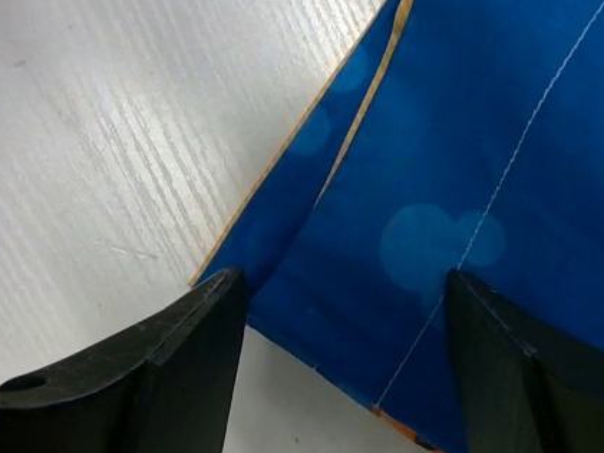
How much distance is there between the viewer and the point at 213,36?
16.1cm

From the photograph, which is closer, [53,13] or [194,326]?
[194,326]

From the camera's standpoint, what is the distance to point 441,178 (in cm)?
15.2

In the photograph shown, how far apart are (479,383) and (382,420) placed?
0.264 ft

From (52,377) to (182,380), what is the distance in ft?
0.076

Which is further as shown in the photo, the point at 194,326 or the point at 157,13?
the point at 157,13

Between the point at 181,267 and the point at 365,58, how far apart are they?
8.2 centimetres

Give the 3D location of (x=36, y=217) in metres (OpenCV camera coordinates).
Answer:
(-0.078, -0.003, 0.171)

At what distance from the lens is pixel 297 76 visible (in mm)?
162

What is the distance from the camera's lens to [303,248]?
0.164 metres

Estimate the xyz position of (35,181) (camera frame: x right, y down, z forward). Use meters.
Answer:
(-0.077, -0.013, 0.169)

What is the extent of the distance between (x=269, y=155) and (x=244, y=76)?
0.024 m

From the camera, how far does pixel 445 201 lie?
0.153 metres

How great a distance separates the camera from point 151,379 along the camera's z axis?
84 millimetres

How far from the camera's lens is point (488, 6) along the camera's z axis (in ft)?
0.457

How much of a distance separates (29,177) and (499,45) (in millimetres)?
137

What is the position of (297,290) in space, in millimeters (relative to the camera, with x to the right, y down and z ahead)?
(-1, 18, 166)

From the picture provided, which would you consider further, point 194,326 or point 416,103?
point 416,103

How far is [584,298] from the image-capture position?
0.478 ft

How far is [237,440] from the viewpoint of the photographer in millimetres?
182

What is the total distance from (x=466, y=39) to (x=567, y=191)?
4.8cm
